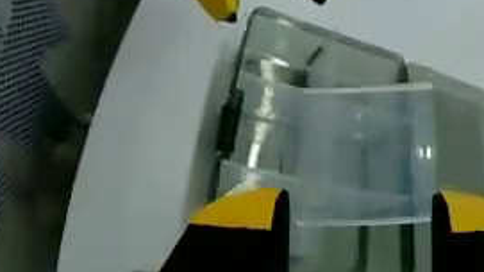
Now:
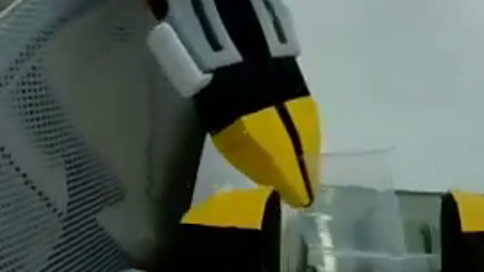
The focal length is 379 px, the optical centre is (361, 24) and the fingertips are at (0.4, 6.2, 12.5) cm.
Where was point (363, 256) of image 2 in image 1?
[297, 103]
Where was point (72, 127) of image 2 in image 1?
out of view
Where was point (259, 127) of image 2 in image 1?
out of view
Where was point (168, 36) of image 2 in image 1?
out of view
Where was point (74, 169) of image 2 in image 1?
out of view
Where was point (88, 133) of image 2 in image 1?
out of view
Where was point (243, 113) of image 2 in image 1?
out of view
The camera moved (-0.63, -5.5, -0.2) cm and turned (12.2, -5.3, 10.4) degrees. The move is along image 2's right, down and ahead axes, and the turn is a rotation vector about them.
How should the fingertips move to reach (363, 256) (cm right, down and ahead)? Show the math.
In image 1: (297, 103)
Lens distortion: too large to triangulate
Depth by eye ≈ 20.5 cm
Right of the camera ≈ 0.1 cm
Down from the camera ≈ 14.5 cm
Offset = (right, down, depth) − fingertips = (0.1, 14.5, 20.5) − (0.4, 6.2, 12.5) = (-0.3, 8.3, 8.0) cm
Would the fingertips close on that exact spot? no
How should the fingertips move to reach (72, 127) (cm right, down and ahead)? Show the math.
In image 1: out of view, so can't triangulate
Depth by eye ≈ 17.8 cm
Right of the camera ≈ -18.0 cm
Down from the camera ≈ 6.4 cm
Offset = (right, down, depth) − fingertips = (-18.0, 6.4, 17.8) − (0.4, 6.2, 12.5) = (-18.4, 0.2, 5.3) cm
Would the fingertips close on that exact spot? no
